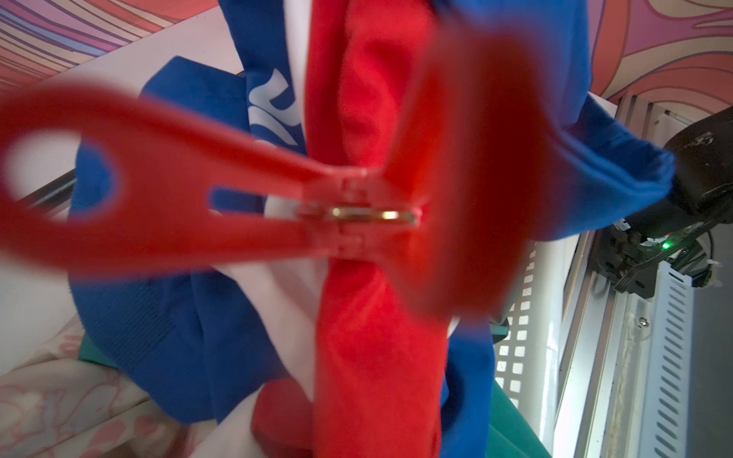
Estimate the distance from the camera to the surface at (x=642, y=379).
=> Roughly 26.0 cm from the viewpoint.
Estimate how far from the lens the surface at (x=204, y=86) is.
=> Maybe 12.4 cm.
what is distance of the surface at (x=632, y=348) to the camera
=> That's 27.3 cm.
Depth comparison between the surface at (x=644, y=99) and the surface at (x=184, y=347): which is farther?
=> The surface at (x=644, y=99), I'd say.
